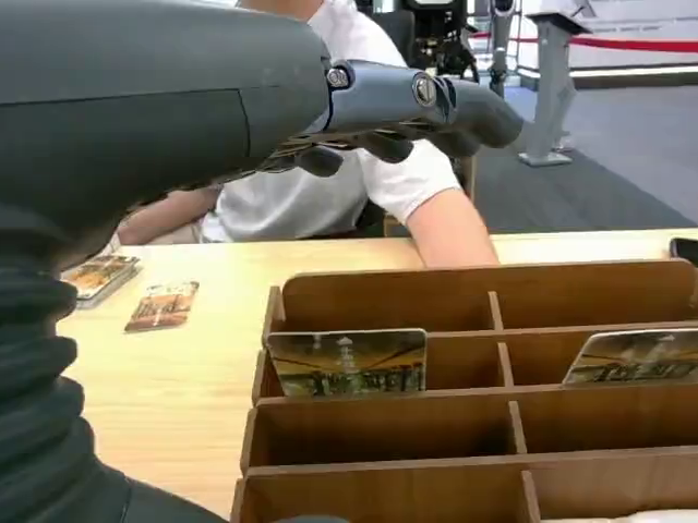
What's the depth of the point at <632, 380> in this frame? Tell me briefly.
About 16.2 centimeters from the camera.

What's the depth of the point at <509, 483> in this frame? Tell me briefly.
Looks like 15.3 centimeters.

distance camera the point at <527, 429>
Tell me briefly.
Its depth is about 17.2 centimeters.

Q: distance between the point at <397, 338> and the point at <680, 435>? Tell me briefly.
Estimated: 12.1 centimeters.

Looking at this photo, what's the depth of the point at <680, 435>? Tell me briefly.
16.9 centimeters.

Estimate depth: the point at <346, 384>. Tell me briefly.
It's 16.9 centimeters away.

